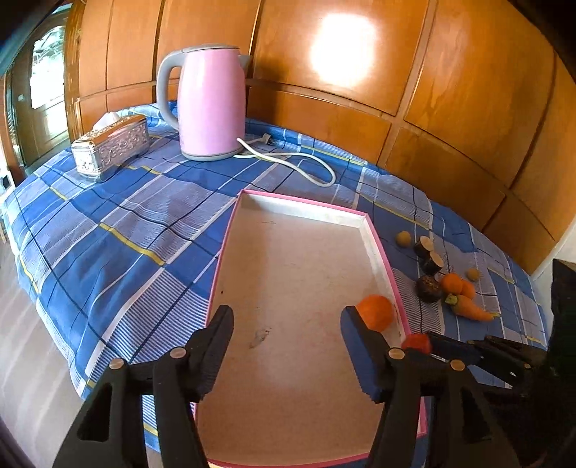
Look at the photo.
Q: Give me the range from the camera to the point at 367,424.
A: about 0.142 m
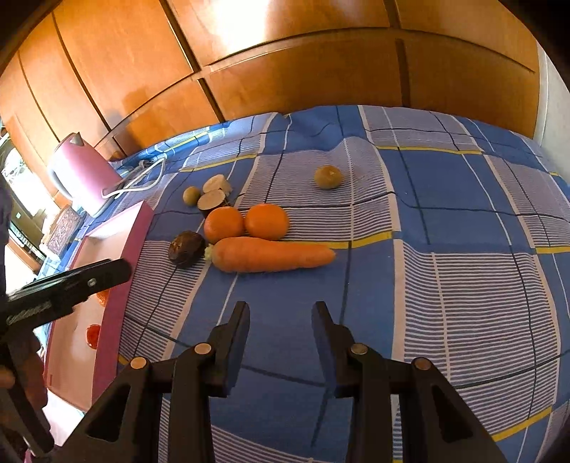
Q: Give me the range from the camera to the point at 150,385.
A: about 0.057 m
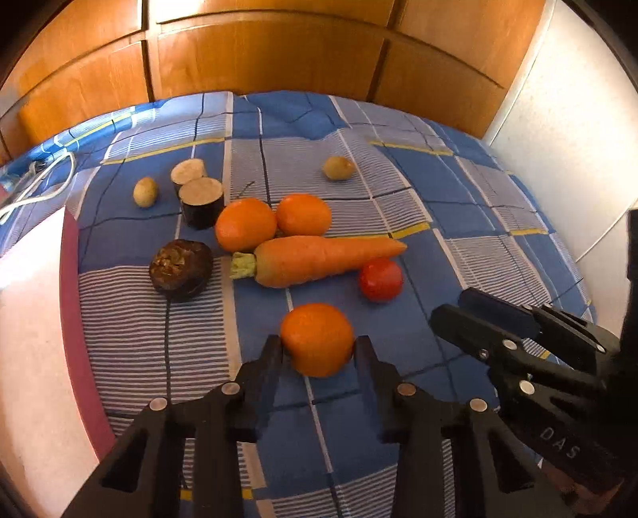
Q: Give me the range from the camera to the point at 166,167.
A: about 0.201 m
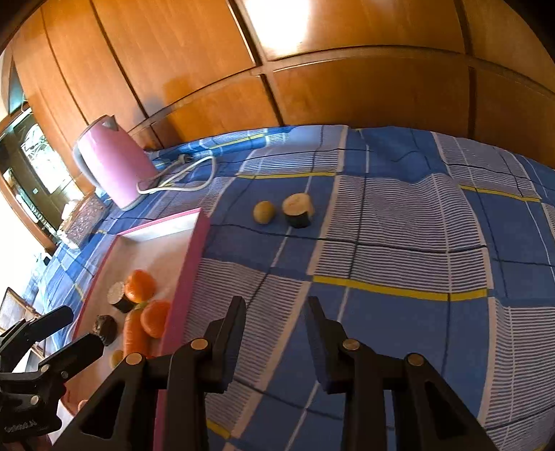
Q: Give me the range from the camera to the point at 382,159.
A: about 0.277 m
